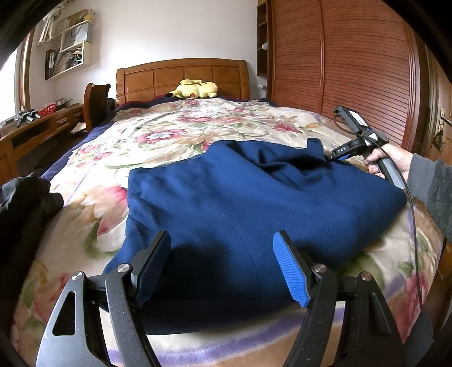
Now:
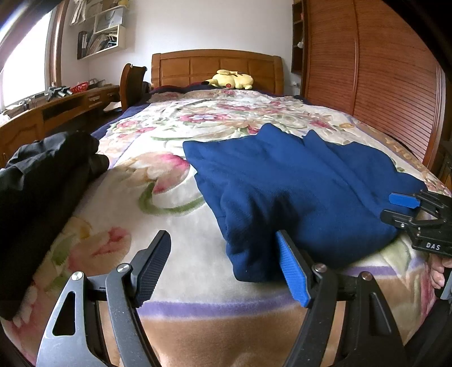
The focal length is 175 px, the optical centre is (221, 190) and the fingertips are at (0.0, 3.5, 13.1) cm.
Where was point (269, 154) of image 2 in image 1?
[211, 176]
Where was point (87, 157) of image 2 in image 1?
[40, 199]
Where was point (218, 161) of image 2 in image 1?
[150, 196]
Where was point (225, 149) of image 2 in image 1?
[167, 175]
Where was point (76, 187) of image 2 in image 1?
[34, 231]
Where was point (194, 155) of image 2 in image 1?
[133, 188]
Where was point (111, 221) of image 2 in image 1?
[60, 266]
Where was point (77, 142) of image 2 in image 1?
[28, 188]
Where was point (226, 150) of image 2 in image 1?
[168, 177]
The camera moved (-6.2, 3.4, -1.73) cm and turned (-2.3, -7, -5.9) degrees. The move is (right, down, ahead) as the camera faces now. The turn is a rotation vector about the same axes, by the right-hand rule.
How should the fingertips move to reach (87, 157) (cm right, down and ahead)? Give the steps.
Same point in image 1: (40, 199)
Lens distortion: too large to triangulate
Estimated depth ~ 23.0 cm
Right of the camera ~ -22.8 cm
Down from the camera ~ -5.5 cm
Offset = (right, down, depth) - fingertips = (-22.8, -5.5, 23.0) - (0.0, 3.5, 13.1) = (-22.8, -9.0, 9.9) cm
Between the fingers? no
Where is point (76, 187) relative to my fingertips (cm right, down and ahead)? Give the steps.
Same point in image 1: (34, 231)
Lens distortion: too large to triangulate
Estimated depth ~ 20.2 cm
Right of the camera ~ -22.4 cm
Down from the camera ~ -0.5 cm
Offset = (right, down, depth) - fingertips = (-22.4, -0.5, 20.2) - (0.0, 3.5, 13.1) = (-22.4, -4.0, 7.1) cm
Between the fingers? no
